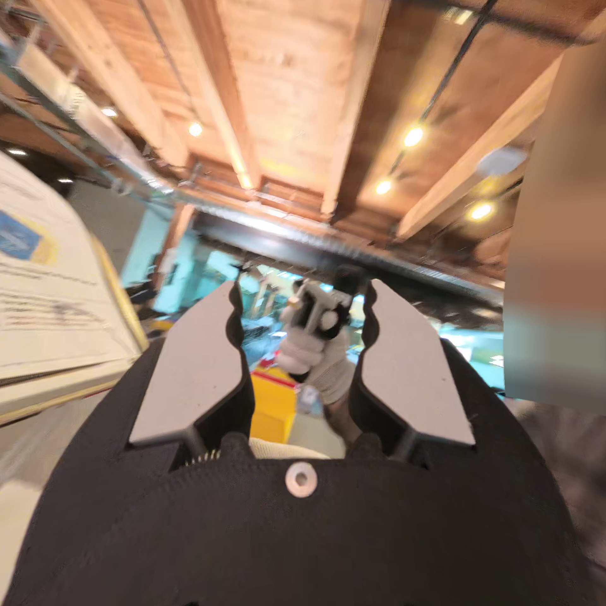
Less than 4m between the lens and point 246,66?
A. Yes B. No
A. Yes
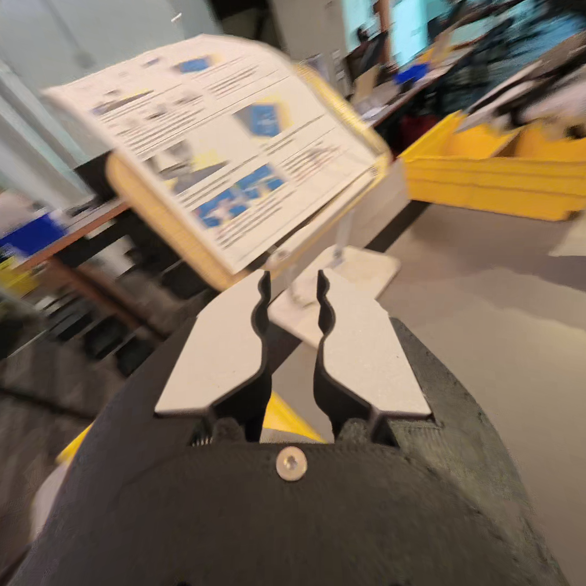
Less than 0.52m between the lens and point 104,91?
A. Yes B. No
A. Yes
